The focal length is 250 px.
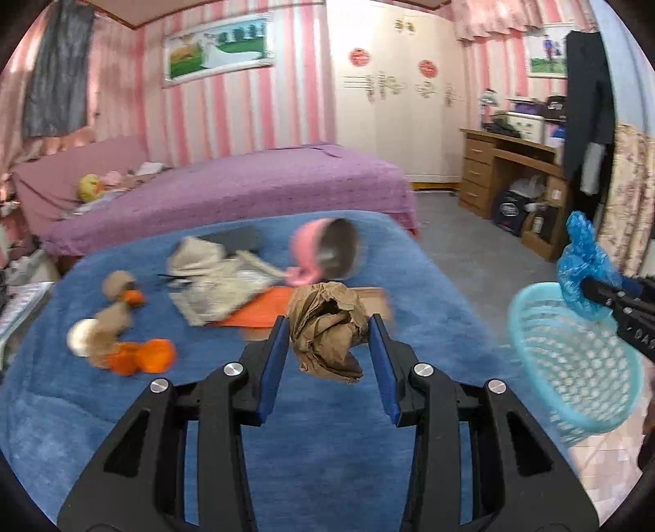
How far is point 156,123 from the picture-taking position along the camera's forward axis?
218.3 cm

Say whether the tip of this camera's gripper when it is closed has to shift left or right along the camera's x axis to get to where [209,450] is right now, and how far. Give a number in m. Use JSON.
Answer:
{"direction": "left", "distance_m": 0.027}

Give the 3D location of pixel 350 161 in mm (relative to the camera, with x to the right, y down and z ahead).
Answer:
(117, -510, 1226)

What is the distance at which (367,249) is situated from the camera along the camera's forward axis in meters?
0.37

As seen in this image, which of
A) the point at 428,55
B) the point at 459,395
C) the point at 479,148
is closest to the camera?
the point at 459,395

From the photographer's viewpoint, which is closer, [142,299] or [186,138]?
[142,299]

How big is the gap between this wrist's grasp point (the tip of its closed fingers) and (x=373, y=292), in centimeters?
16.1

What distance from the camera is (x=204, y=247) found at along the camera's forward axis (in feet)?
1.15

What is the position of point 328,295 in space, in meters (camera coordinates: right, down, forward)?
(0.001, 0.019, 0.134)

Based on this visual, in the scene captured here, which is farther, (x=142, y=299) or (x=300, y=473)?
(x=142, y=299)

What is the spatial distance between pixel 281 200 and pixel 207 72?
2.47 metres

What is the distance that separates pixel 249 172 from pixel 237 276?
3.444ft

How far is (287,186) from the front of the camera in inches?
38.64

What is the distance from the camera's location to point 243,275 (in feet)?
1.00

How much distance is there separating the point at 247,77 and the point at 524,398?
10.457 ft

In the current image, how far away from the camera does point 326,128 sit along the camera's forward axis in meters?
2.58

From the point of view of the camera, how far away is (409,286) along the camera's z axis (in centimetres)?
29.5

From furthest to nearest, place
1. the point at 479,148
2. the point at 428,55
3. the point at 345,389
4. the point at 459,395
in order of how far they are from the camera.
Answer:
the point at 428,55 → the point at 479,148 → the point at 345,389 → the point at 459,395

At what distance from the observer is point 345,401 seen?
0.18 meters

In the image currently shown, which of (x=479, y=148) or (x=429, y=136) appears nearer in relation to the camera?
(x=479, y=148)

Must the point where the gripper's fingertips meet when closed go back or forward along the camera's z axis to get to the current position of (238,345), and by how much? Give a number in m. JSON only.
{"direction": "forward", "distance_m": 0.103}

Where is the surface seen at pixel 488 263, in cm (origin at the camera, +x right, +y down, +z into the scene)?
(93.6, 1.8, 125.9)

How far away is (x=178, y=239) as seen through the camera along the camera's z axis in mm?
434

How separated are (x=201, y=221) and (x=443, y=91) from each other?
8.834 feet

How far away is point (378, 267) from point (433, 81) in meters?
2.76

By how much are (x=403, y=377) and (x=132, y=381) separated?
10.37 inches

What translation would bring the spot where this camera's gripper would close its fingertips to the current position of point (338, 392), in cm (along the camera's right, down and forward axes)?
(0.9, 7.2, 5.5)
